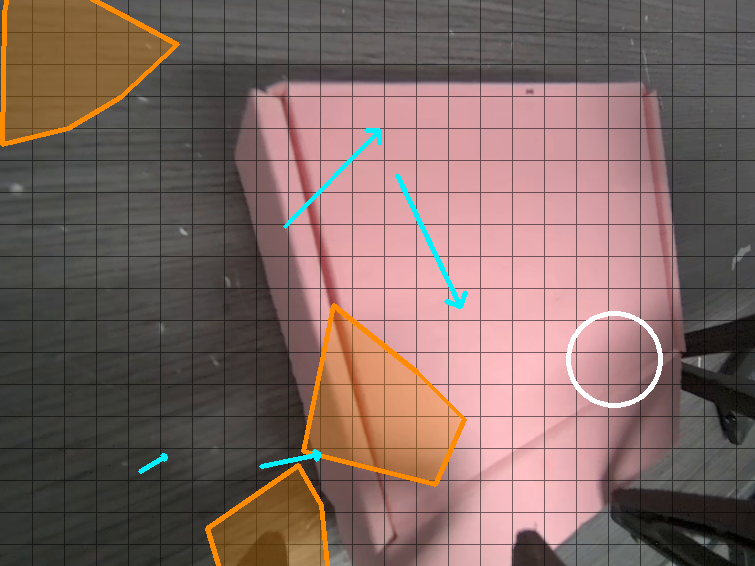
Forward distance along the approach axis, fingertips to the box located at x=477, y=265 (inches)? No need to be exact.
2

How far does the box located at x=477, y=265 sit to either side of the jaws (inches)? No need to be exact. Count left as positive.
-1

